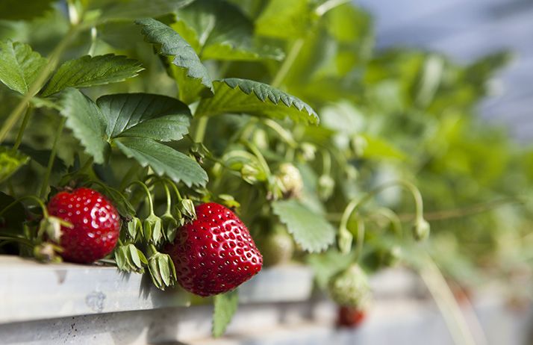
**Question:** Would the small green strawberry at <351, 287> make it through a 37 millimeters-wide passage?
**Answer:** yes

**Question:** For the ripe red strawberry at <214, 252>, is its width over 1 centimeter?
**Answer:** yes

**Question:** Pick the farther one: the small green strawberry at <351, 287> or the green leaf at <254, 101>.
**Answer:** the small green strawberry

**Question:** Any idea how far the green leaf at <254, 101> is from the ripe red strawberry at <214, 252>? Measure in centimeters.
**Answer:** 6.6 centimeters

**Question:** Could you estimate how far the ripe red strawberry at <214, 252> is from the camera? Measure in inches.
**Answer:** 13.5 inches

